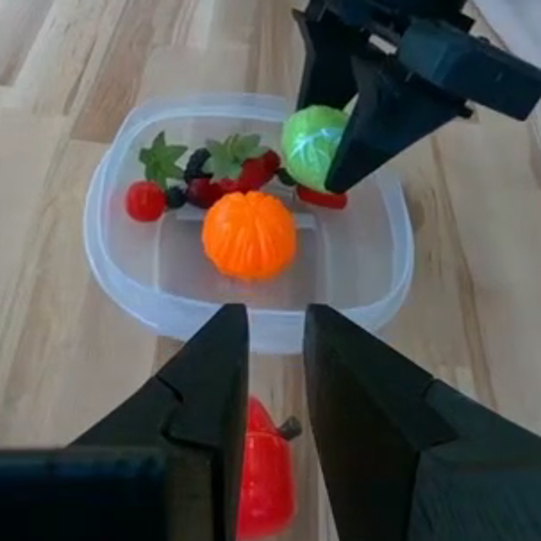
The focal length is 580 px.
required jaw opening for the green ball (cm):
3.1
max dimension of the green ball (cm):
4.3
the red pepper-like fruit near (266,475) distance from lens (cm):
24.1
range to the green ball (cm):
31.6
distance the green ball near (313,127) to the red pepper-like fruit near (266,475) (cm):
17.8
